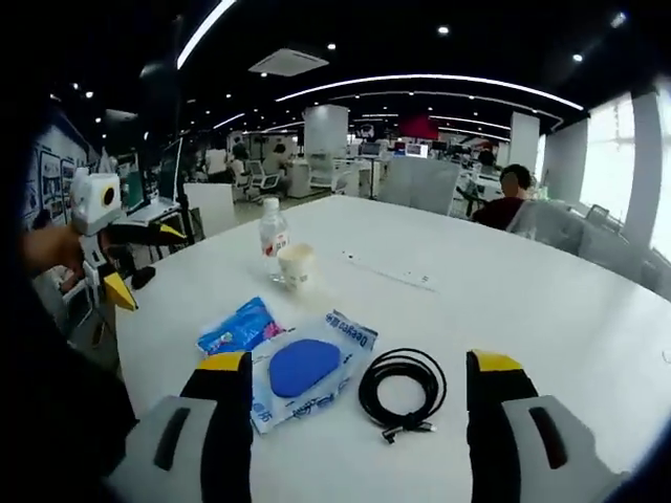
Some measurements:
Q1. Which one is less deep in the scene, the pad packet at (x=306, y=367) or the person at (x=509, y=199)?
A1. The pad packet.

Q2. Please tell me the depth of the thin pale strip at (x=388, y=275) as seen from the camera. Roughly is fine.
A2. 519 mm.

Q3. How far is the pad packet at (x=306, y=367) to the thin pale strip at (x=388, y=275)? Roughly is fine.
A3. 305 mm.

Q4. am i right that the point at (x=380, y=344) is further from camera than the point at (x=365, y=179)
True or false?
A4. False.

Q5. Give the depth of the point at (x=191, y=242) relative to the camera. Roughly is fine.
A5. 875 mm.

Q6. What's the depth to the point at (x=434, y=171)? Roughly is fine.
A6. 1078 mm.

Q7. How far is the point at (x=534, y=296) from where the picture was taken? Roughly is fine.
A7. 431 mm.

Q8. Say the depth of the point at (x=251, y=330). Roughly is fine.
A8. 313 mm.

